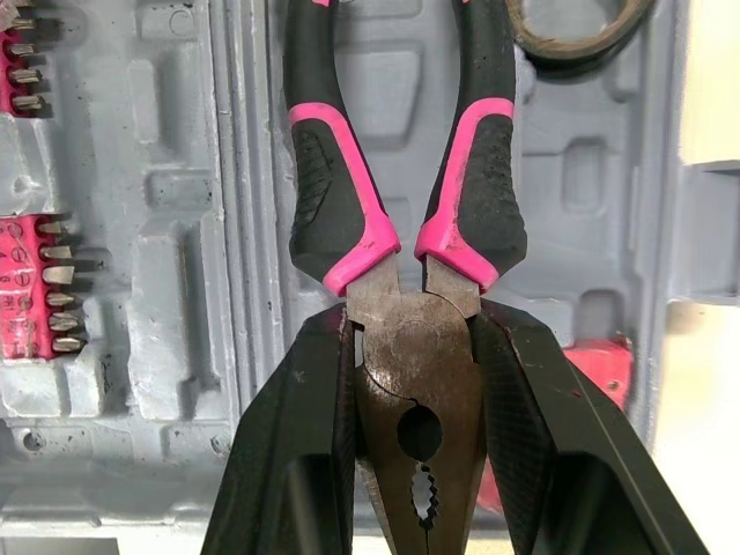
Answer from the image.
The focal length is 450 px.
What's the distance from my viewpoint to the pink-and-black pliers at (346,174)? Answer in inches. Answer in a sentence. The depth is 3.6 in.
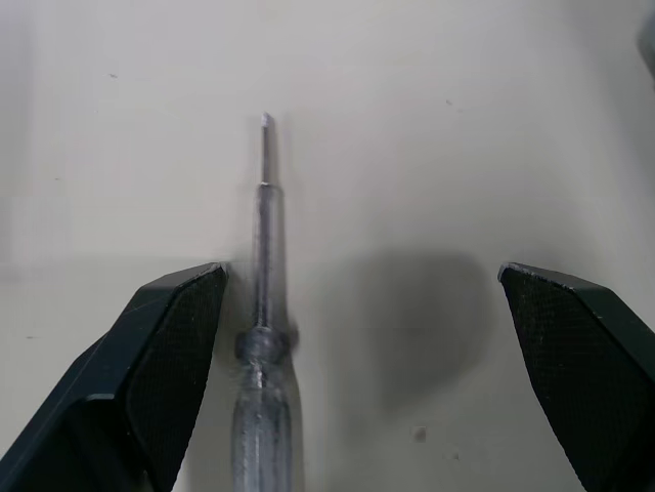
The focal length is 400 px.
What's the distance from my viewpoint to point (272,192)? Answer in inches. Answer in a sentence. The depth is 4.2 in.
